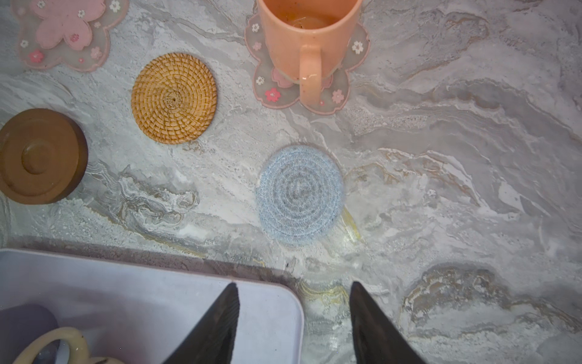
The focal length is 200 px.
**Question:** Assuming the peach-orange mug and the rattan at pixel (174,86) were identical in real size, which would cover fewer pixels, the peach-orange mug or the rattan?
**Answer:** The rattan.

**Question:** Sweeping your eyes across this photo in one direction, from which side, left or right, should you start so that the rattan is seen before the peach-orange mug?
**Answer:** Left.

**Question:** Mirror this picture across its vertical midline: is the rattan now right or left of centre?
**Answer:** Right.

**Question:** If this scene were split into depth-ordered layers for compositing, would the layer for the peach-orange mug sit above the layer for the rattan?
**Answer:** Yes.

